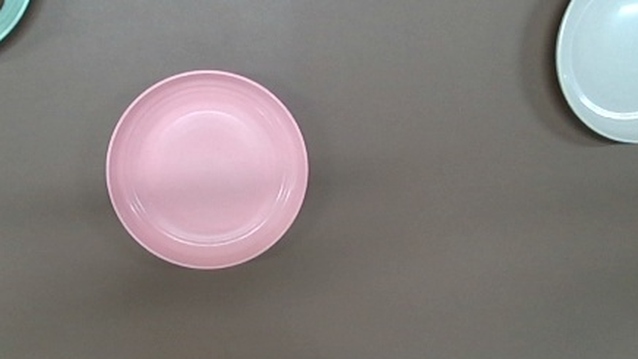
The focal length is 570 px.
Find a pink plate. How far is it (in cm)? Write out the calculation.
Pixel: (208, 170)
Opposite edges: (106, 169), (308, 169)
Apparent size = 308 - 106 = 202 px
True size ~ 19.9 cm
Distance from the camera = focal length * true size / apparent size = 570 * 19.9 / 202 = 56.2 cm
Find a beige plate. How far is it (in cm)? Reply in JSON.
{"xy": [635, 40], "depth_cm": 57.0}
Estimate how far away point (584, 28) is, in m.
0.563
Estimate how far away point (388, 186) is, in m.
0.596
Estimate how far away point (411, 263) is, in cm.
61.5
